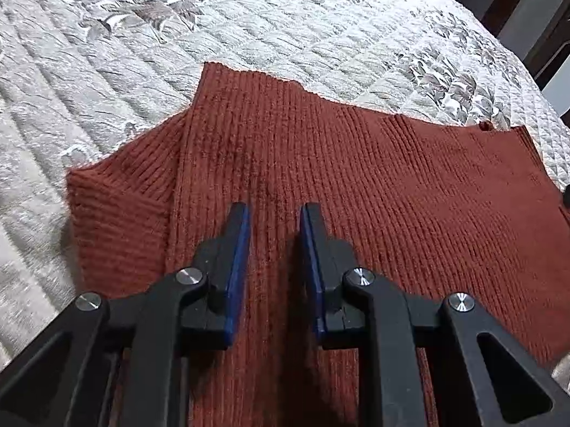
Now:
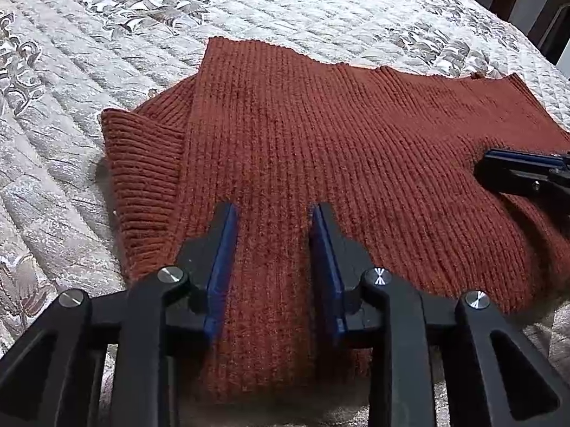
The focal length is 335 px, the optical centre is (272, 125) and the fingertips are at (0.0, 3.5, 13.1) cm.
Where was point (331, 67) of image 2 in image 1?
[342, 110]
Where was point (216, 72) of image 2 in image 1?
[210, 119]
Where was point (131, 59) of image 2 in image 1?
[107, 75]
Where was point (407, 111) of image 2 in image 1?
[421, 179]
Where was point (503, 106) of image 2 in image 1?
[510, 167]
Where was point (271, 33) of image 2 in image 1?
[273, 50]
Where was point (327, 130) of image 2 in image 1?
[337, 212]
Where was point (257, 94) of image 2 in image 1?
[257, 155]
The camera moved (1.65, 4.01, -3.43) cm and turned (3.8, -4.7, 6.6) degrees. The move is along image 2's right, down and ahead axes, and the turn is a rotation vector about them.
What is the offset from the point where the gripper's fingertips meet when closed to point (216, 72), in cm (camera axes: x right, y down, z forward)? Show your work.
In image 1: (210, 119)
Lens distortion: small
With the camera's turn undone = (210, 119) rotated by (-3.8, 4.7, -6.6) degrees = (239, 147)
Disparity in y = 147 − 72 = 75 px
Pixels from centre = 147 − 125 = 22 px
Depth = (focal length × move down − pixels from centre × move ahead) ÷ disparity = (335 × 4.01 − 22 × (-3.43)) ÷ 75 = (1343.35 − (-75.46)) ÷ 75 = 1418.81 ÷ 75 = 18.9 cm
Right of the camera = (x − centre x) × depth ÷ focal length = (216 − 272) × 18.9 ÷ 335 = -3.2 cm
Down from the camera = (y − centre y) × depth ÷ focal length = (72 − 125) × 18.9 ÷ 335 = -3.0 cm
From the fingertips = (right, down, depth) − fingertips = (-3.2, -3.0, 18.9) − (0.0, 3.5, 13.1) = (-3.2, -6.5, 5.8) cm
Is that point where the fingertips would close? no
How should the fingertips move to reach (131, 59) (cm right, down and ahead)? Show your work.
In image 1: (107, 75)
Lens distortion: noticeable, but triangulation still works here
With the camera's turn undone = (107, 75) rotated by (-3.8, 4.7, -6.6) degrees = (138, 116)
Disparity in y = 116 − 59 = 57 px
Pixels from centre = 116 − 125 = -9 px
Depth = (focal length × move down − pixels from centre × move ahead) ÷ disparity = (335 × 4.01 − (-9) × (-3.43)) ÷ 57 = (1343.35 − 30.87) ÷ 57 = 1312.48 ÷ 57 = 23.0 cm
Right of the camera ≈ -10.4 cm
Down from the camera ≈ -4.9 cm
From the fingertips = (right, down, depth) − fingertips = (-10.4, -4.9, 23.0) − (0.0, 3.5, 13.1) = (-10.4, -8.4, 9.9) cm
Is that point where the fingertips would close? no
